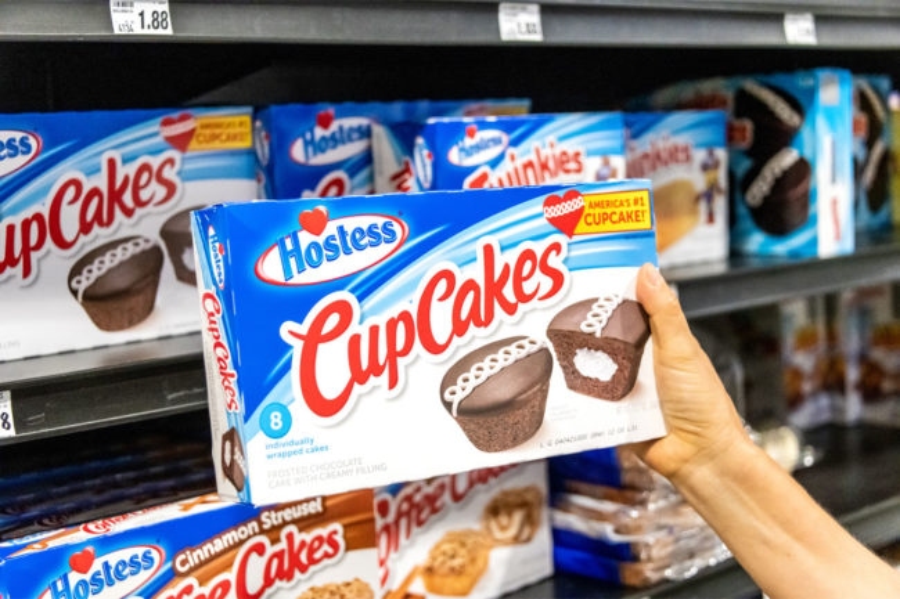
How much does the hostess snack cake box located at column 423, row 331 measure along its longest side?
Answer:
24.0 centimeters
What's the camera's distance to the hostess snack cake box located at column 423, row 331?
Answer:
90.8 centimeters
